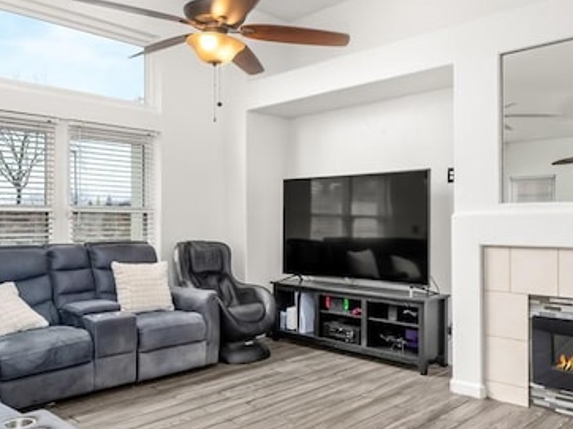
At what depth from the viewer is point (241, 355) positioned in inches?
176

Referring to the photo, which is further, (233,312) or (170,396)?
(233,312)

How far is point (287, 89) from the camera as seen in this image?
5119 millimetres

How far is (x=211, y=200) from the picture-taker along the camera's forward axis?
17.9ft

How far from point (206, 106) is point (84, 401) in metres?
3.02

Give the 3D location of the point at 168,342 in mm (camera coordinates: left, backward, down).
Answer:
(878, -3996, 963)

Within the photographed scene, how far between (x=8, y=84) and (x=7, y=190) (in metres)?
0.83

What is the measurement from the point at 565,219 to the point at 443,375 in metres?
1.55

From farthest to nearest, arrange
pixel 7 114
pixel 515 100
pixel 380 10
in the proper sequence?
pixel 380 10
pixel 7 114
pixel 515 100

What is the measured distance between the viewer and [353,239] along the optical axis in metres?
4.79

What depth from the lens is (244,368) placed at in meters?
4.32

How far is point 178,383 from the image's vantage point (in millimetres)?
3933

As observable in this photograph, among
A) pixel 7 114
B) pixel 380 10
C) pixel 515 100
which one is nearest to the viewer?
pixel 515 100

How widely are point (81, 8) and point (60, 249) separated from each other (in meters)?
2.06

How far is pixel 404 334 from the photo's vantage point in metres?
4.44

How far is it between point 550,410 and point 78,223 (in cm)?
391

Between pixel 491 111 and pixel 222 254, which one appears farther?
pixel 222 254

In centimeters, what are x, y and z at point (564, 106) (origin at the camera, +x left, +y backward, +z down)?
(-177, -330, -68)

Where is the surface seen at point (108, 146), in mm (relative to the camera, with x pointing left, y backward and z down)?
(1593, -4846, -608)

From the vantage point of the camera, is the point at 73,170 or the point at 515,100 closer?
the point at 515,100

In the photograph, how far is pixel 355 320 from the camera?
15.8 feet

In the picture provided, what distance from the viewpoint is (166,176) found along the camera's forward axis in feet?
16.8

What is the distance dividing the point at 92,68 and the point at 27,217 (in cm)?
142
